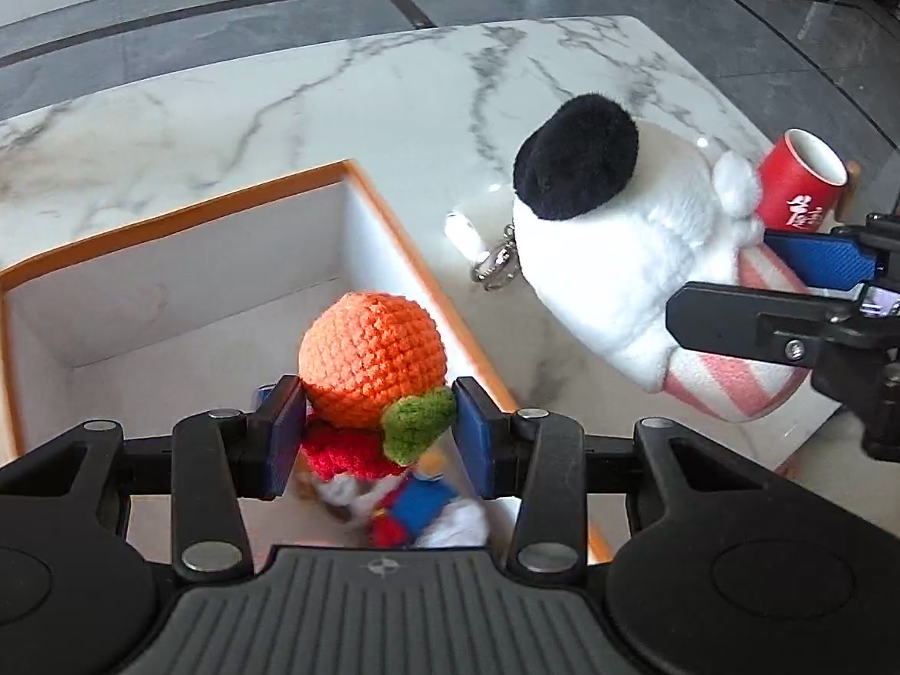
In a frame centered on the plush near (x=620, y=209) with image x pointing right, is the x coordinate of the orange crocheted toy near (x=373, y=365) positive or negative?
negative
Reading the scene left to right like a line of text, which comes first, the orange crocheted toy or the red mug?
the orange crocheted toy
Scanning the image from left to right, is the plush passed before the red mug?
yes
Would `dist(the orange crocheted toy) > dist(the red mug)` evaluate to true, with dist measured from the camera?
no
If objects in the photo were listed from top to bottom, which of the orange crocheted toy or the plush would come later?
the orange crocheted toy
Treated as a south-up map, would the orange crocheted toy lie to the south of the red mug?
no
